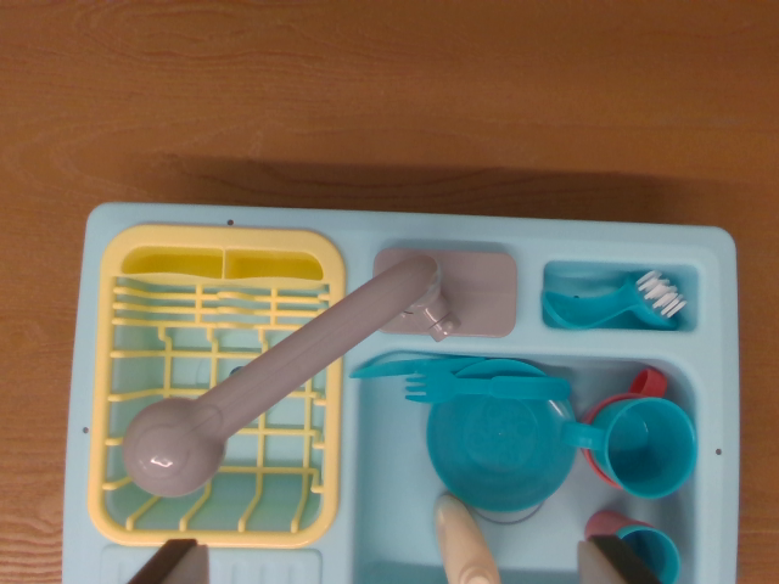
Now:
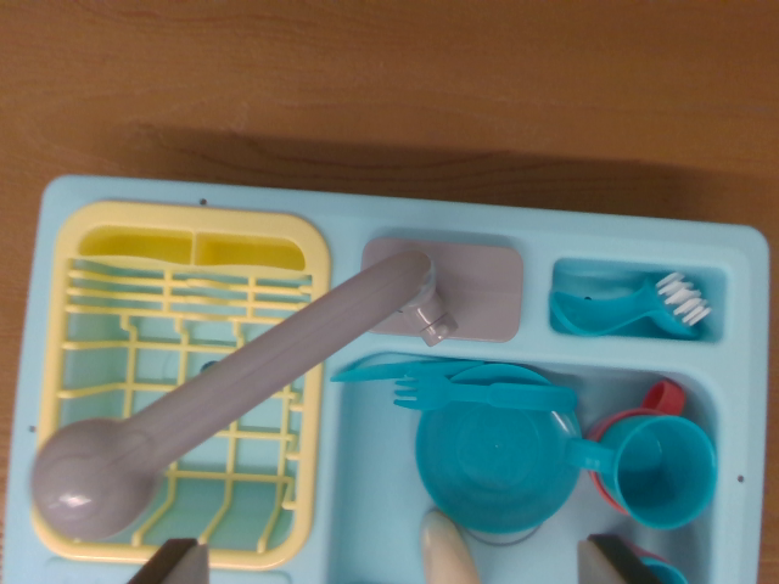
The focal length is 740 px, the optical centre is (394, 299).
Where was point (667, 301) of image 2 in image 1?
[646, 296]
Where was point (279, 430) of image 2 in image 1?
[303, 426]
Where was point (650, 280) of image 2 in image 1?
[631, 278]
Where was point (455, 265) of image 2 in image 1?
[457, 270]
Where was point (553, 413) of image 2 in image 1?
[549, 401]
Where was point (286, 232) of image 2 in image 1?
[305, 247]
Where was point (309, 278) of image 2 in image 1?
[327, 286]
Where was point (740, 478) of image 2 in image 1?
[718, 451]
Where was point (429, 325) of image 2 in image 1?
[435, 323]
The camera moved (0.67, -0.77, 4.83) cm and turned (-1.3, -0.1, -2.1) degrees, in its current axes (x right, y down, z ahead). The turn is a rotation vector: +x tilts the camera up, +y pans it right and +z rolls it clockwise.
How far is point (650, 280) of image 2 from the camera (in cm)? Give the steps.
Same point in image 1: (631, 278)
Lens distortion: small
Corrected for the turn = (631, 278) rotated by (1.3, 0.1, 2.1) degrees = (634, 270)
Parallax in x = 634 − 650 = -16 px
Pixels from centre = 634 − 394 = 240 px
Depth = (focal length × move right − pixels from centre × move ahead) / parallax = (740 × 0.67 − 240 × 4.83) / (-16) = (495.8 − 1159.2) / (-16) = -663.4 / (-16) = 41.5 cm
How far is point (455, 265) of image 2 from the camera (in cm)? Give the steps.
Same point in image 1: (457, 270)
Lens distortion: small
Corrected for the turn = (457, 270) rotated by (1.3, 0.1, 2.1) degrees = (460, 256)
Parallax in y = 256 − 265 = -9 px, too small to triangulate
Depth by eye ≈ 37.8 cm
